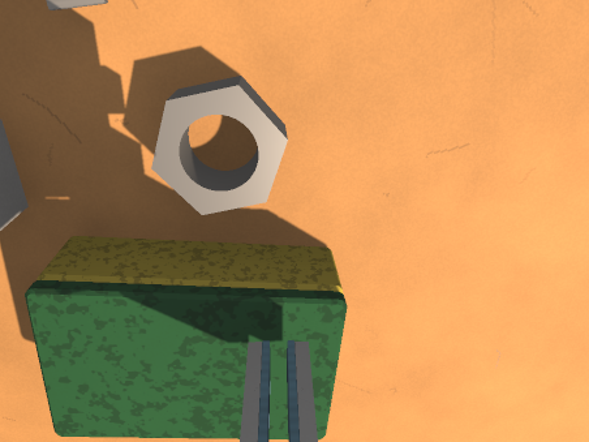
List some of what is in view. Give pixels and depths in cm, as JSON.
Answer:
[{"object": "nut", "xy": [203, 177], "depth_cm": 12.9}, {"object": "sponge", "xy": [179, 333], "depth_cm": 12.4}]

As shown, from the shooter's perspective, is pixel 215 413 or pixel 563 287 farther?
pixel 563 287

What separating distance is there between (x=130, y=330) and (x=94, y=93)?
67 millimetres

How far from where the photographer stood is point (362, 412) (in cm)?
18.8

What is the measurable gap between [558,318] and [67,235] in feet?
0.586

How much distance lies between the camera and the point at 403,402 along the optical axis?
0.614 feet

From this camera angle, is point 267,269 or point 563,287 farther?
point 563,287

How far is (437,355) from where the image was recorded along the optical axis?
177 mm

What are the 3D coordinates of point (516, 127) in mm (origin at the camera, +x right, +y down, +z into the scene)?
(67, -28, 139)

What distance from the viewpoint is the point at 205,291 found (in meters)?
0.122

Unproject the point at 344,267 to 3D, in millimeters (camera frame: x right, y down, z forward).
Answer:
(17, 16, 157)

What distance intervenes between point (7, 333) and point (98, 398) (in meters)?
0.054

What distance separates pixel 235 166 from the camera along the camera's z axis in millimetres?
139

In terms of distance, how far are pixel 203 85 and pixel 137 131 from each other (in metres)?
0.025

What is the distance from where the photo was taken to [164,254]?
0.450ft

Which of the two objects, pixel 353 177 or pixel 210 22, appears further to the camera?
pixel 353 177

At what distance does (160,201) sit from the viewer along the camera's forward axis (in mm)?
142

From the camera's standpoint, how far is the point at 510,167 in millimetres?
145
